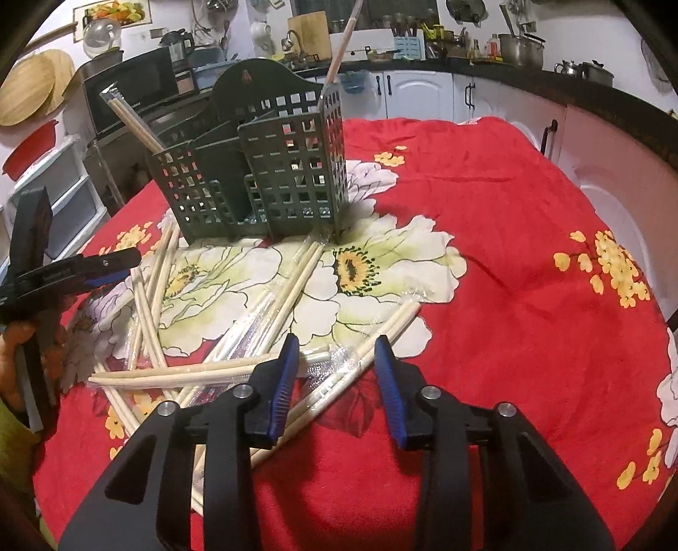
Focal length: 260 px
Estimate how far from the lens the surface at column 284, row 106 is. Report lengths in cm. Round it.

20 cm

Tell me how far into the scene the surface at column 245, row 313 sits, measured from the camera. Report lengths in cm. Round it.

17 cm

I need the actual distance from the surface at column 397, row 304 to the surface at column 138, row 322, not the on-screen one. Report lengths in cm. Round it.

21 cm

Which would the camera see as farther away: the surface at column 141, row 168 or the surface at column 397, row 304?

the surface at column 141, row 168

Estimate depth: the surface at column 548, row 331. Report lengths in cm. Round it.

12 cm

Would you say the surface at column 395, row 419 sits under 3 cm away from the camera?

no

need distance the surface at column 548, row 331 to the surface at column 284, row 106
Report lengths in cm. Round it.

27 cm

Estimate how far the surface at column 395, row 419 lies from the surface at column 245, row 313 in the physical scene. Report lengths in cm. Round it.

12 cm

